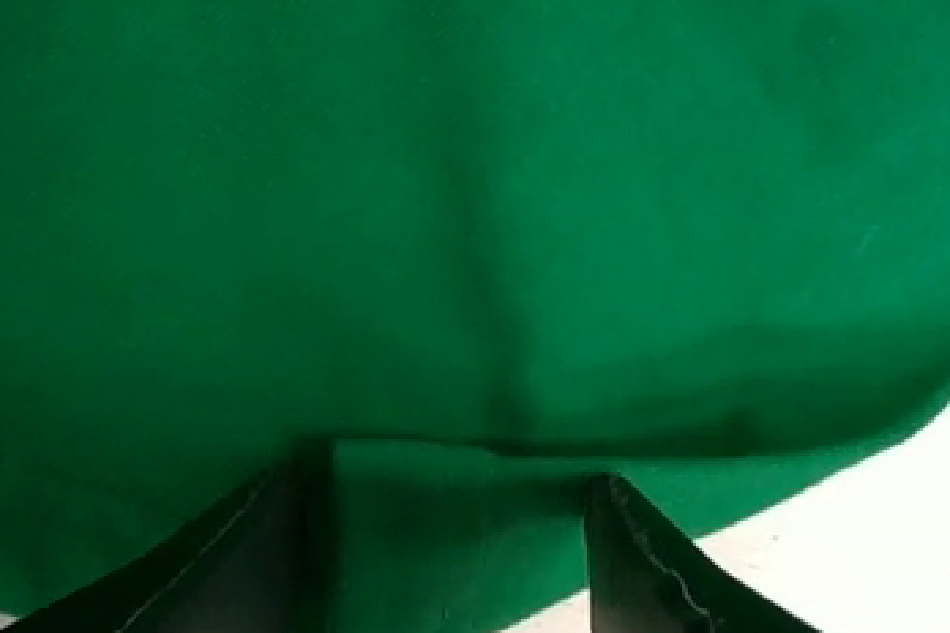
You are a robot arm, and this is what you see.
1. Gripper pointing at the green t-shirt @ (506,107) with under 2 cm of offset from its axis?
no
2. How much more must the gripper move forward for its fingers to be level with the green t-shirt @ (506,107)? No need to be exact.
Something like 3 cm.
